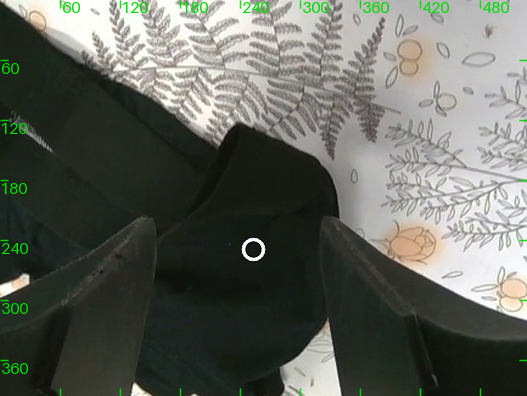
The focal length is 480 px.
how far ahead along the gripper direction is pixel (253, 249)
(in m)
0.025 m

